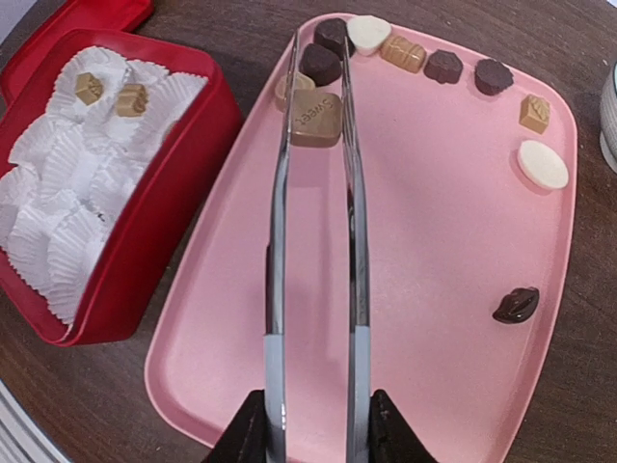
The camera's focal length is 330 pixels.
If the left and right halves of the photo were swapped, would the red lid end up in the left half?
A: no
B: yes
A: no
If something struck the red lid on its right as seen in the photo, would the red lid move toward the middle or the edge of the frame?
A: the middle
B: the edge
B: the edge
